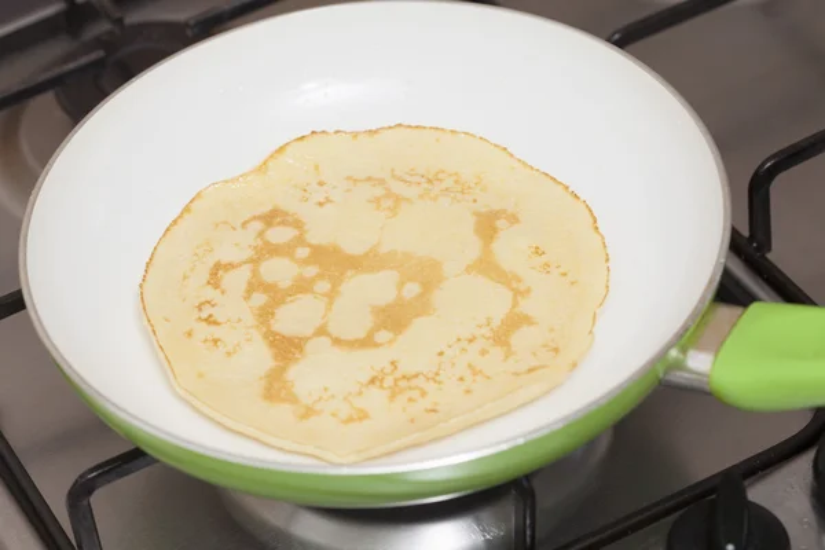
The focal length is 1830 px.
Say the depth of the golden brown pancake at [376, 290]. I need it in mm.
732 millimeters
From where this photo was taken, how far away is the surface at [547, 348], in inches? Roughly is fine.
28 inches
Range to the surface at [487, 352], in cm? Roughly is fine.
70 centimeters
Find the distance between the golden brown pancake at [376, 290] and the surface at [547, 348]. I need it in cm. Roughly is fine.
8 centimeters
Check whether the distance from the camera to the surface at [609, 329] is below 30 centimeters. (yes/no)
No
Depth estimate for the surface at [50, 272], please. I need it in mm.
726 millimeters
